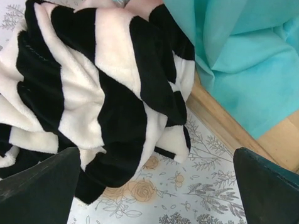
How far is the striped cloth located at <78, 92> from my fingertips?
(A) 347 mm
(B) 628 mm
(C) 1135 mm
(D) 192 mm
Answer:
(D) 192 mm
